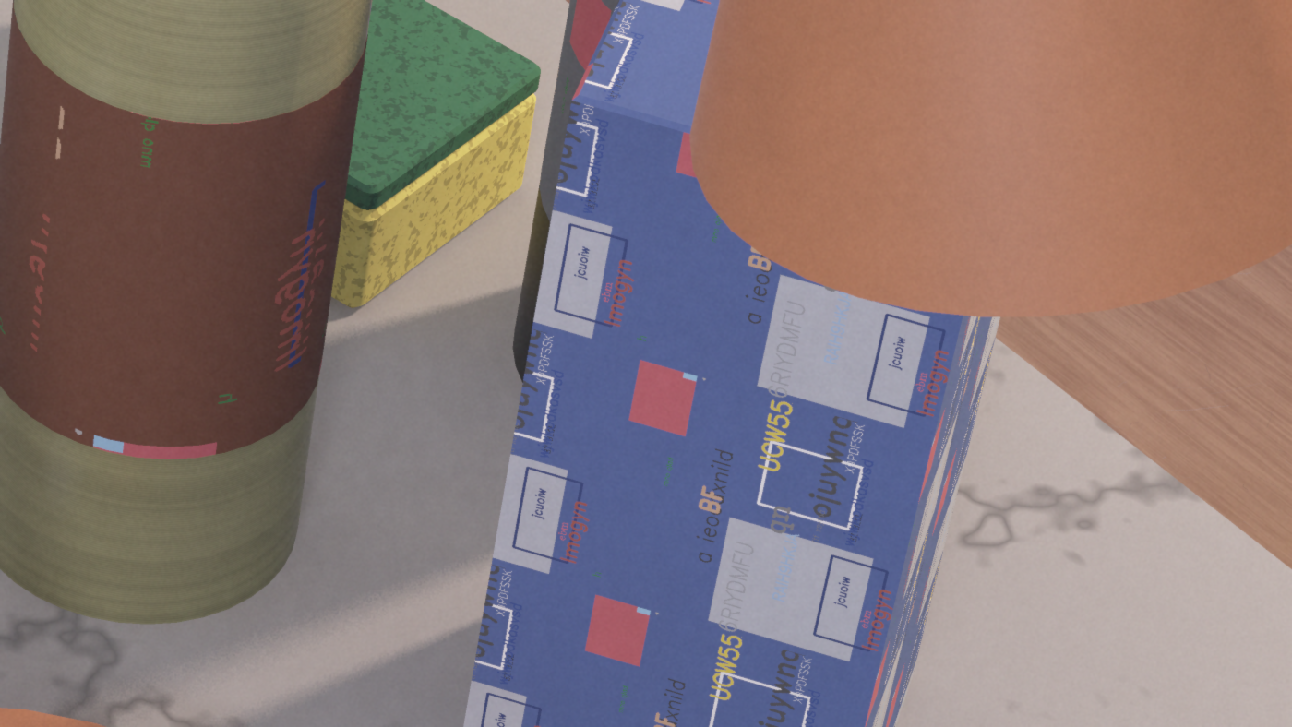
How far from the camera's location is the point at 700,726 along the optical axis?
91.0 centimetres

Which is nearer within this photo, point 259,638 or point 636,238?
point 636,238

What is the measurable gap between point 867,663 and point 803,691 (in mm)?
13

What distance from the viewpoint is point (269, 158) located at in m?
0.93

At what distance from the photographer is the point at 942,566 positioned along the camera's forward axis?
3.409 ft

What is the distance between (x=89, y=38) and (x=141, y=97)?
1.3cm

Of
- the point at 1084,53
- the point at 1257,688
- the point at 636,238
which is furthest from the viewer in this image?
the point at 1257,688

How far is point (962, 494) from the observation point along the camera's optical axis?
1055mm

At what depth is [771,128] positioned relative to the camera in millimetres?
694

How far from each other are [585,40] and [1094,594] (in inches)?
5.61

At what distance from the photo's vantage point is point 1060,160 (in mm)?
677

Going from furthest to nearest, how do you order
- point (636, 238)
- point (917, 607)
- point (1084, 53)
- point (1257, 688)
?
point (1257, 688)
point (917, 607)
point (636, 238)
point (1084, 53)

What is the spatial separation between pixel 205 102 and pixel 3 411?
90 mm

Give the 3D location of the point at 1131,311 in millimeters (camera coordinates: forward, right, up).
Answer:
(2134, 186, 20)

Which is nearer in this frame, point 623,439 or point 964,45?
point 964,45

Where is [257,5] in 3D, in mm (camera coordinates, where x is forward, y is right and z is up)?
(909, -63, 58)

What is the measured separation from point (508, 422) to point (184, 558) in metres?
0.09

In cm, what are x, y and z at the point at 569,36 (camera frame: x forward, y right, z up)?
(101.5, -1.4, 5.9)

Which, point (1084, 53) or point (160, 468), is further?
point (160, 468)

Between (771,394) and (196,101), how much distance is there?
0.12m

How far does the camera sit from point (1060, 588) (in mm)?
1039

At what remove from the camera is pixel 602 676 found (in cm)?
90.9

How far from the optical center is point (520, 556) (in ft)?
2.94
